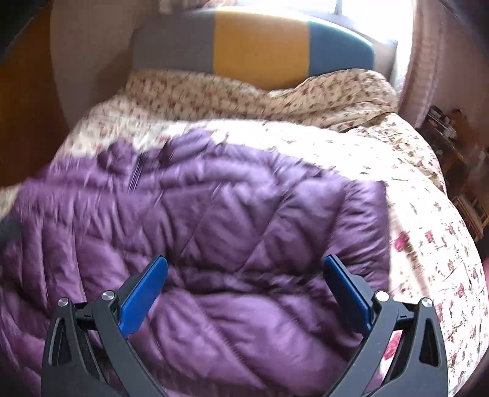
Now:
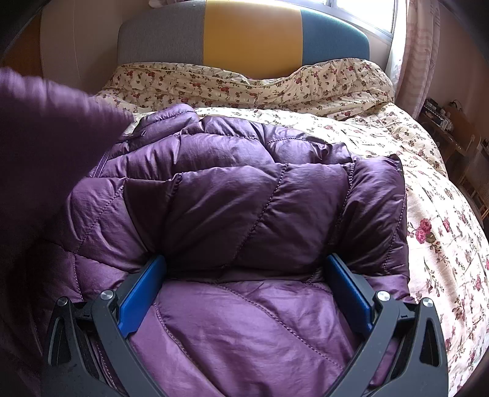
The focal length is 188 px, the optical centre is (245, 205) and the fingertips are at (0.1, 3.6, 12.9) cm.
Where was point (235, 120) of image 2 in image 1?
[246, 149]
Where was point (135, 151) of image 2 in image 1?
[165, 169]
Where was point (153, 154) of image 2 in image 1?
[181, 173]
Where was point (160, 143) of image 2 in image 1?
[187, 164]
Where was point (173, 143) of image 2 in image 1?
[198, 166]
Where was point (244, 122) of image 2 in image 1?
[253, 151]
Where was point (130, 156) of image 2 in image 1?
[162, 172]
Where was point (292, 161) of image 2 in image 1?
[292, 184]
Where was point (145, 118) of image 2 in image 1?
[171, 140]
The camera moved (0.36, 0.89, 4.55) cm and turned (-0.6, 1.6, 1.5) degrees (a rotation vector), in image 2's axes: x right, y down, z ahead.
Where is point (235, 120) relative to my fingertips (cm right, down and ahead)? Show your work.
In image 1: (246, 149)
Lens distortion: too large to triangulate
Depth ≈ 16.9 cm
Right of the camera ≈ -0.9 cm
Down from the camera ≈ -8.3 cm
From the fingertips = (right, down, depth) − fingertips = (-0.9, -8.3, 16.9) − (0.1, 3.6, 12.9) = (-1.0, -11.9, 4.0) cm
If I closed now, would that point be between the fingertips? no
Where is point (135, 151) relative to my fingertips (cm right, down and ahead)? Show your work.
In image 1: (165, 169)
Lens distortion: too large to triangulate
Depth ≈ 14.1 cm
Right of the camera ≈ -9.7 cm
Down from the camera ≈ -4.8 cm
From the fingertips = (right, down, depth) − fingertips = (-9.7, -4.8, 14.1) − (0.1, 3.6, 12.9) = (-9.8, -8.4, 1.2) cm
If I closed now, would that point be between the fingertips? no
